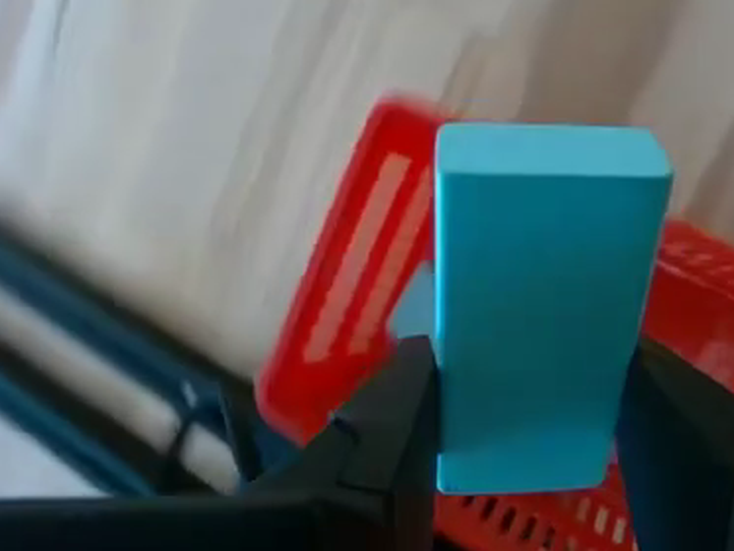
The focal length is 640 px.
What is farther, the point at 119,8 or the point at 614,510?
the point at 119,8

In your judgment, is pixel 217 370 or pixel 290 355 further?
pixel 217 370

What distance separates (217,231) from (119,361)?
0.236 feet

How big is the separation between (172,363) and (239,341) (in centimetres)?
2.9

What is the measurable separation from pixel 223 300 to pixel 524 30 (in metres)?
0.17

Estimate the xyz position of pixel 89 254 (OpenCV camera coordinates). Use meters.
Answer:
(-0.130, -0.010, 0.326)

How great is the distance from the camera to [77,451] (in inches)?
12.34

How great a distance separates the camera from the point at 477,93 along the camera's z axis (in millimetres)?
236

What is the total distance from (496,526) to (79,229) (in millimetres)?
240

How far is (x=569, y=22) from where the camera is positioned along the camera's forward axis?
0.22 meters

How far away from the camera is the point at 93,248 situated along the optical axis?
1.064 ft

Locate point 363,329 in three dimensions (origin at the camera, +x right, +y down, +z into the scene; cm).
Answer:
(-0.1, 2.0, 24.1)

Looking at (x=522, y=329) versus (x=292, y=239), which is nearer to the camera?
(x=522, y=329)

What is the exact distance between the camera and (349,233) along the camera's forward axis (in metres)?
0.21

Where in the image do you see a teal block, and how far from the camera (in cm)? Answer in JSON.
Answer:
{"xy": [544, 272], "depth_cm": 8.2}

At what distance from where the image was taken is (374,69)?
0.830 feet

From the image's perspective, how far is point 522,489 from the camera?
0.11m

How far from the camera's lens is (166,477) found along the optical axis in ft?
0.99
